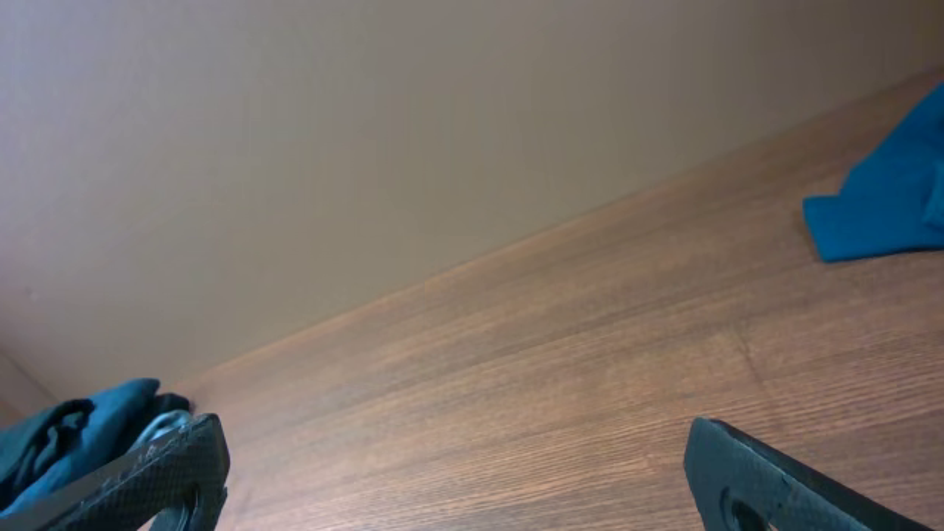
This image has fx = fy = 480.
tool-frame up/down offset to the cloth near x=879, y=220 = down 4 cm
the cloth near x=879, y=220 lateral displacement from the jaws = right 29 cm
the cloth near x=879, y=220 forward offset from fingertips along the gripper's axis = 25 cm
